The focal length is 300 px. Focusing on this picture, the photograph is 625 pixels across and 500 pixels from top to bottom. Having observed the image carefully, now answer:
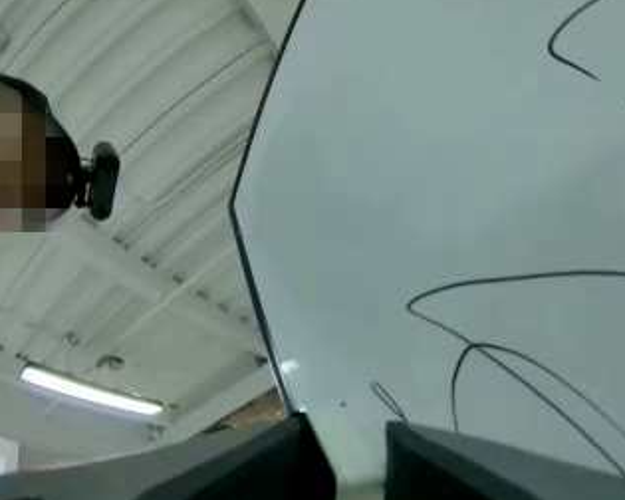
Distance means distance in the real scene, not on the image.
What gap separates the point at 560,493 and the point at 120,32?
181.4 cm

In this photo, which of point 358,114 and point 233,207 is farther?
point 233,207

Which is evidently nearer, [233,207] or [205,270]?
[233,207]

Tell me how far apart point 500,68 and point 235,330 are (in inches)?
102.27

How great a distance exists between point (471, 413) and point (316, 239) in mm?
186

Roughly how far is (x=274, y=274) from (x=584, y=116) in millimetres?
307

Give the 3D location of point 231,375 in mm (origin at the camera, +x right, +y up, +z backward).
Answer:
(-885, -1330, -3012)

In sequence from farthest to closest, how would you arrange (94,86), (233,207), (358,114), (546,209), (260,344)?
(260,344)
(94,86)
(233,207)
(358,114)
(546,209)

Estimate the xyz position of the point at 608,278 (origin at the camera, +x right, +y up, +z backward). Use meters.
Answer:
(0.106, -0.009, -0.078)

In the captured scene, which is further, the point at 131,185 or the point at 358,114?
the point at 131,185

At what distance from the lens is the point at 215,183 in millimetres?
1790

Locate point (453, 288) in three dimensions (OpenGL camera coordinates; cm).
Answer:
(7.1, -1.9, -14.0)

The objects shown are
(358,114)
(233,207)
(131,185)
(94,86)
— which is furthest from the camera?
(131,185)

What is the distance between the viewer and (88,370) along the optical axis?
7.354 ft

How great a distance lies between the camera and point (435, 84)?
161mm

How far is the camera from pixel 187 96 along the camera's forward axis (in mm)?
1438

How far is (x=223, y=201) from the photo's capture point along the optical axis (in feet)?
6.17

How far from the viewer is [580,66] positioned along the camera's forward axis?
8.8 cm

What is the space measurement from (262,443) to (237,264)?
2.24 meters

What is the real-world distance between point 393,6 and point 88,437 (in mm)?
3989

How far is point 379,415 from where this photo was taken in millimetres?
173

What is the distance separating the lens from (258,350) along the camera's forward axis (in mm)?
2722

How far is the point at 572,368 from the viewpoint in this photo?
0.279ft
